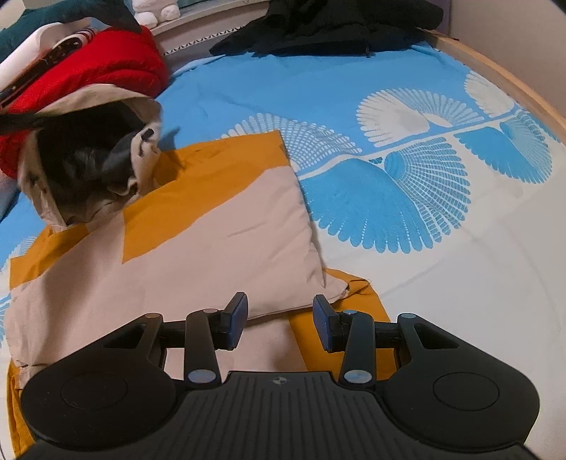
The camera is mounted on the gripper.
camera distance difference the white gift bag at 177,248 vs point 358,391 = No white gift bag in this image
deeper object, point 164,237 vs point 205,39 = Point 205,39
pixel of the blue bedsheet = 353,88
